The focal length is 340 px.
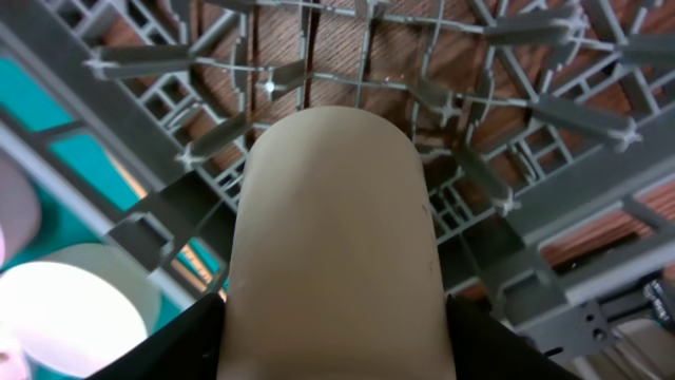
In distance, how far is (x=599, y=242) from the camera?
26.0 cm

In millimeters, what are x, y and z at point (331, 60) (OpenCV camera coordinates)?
(-2, -82, 219)

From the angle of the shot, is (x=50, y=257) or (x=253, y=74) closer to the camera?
(x=253, y=74)

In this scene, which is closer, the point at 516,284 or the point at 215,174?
the point at 516,284

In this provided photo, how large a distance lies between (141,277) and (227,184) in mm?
110

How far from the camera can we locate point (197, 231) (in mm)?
210

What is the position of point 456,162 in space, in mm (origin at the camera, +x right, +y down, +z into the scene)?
(82, -18, 230)

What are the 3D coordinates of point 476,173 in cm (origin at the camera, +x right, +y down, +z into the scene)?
(7.6, -0.8, 18.4)

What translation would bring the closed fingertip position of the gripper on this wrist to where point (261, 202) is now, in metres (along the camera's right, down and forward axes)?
(-0.021, -0.031, 0.002)

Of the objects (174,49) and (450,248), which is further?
(450,248)

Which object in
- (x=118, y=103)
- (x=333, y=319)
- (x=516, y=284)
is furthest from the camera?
(x=118, y=103)

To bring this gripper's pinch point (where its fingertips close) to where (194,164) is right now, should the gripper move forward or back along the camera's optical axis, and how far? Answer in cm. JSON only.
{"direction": "forward", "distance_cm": 6.2}

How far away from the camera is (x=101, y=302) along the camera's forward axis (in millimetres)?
259

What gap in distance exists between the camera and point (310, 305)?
7.6cm

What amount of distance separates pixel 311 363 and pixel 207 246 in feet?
0.512

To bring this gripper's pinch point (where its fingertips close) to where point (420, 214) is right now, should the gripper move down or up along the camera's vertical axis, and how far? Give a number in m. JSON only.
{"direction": "up", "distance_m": 0.027}

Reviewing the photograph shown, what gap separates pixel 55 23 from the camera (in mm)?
205

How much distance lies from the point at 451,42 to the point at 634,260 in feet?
0.490

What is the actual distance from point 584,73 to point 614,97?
3.1cm

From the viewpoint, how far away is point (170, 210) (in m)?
0.200

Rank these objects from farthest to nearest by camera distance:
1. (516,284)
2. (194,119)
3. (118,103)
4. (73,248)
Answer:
1. (73,248)
2. (194,119)
3. (118,103)
4. (516,284)

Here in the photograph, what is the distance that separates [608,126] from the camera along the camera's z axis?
5.69 inches

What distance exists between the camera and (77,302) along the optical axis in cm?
26.8

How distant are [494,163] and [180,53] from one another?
0.211m

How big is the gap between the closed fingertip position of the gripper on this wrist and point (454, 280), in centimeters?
14.6

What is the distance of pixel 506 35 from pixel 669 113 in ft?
0.364

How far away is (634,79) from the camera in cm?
19.7
